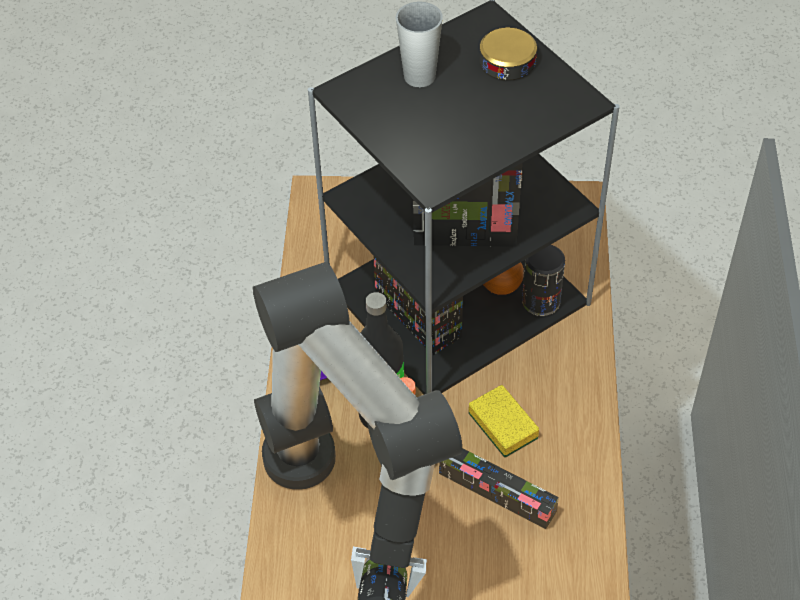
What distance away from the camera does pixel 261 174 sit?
3.725m

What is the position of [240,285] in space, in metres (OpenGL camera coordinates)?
(-0.397, 0.036, -3.496)

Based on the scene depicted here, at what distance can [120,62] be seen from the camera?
400.2cm

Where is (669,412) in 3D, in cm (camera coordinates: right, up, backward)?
(62.2, -25.9, -324.2)

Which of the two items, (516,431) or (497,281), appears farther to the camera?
(497,281)

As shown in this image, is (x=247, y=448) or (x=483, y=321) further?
(x=247, y=448)

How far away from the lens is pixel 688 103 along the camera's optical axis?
3858 mm

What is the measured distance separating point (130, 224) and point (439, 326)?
5.042ft

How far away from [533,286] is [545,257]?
0.054 m

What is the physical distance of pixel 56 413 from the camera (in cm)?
327.2

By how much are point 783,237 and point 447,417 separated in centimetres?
88.0

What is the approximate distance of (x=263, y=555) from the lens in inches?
84.72

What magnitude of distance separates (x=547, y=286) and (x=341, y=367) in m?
0.682

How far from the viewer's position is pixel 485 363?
235.2 centimetres

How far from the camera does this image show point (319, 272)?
5.699 feet

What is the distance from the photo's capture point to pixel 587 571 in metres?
2.125

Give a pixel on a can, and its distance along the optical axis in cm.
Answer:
[508, 53], 208.4 cm

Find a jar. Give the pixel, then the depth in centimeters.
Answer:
(382, 582), 186.9 centimeters

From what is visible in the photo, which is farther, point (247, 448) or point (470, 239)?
point (247, 448)
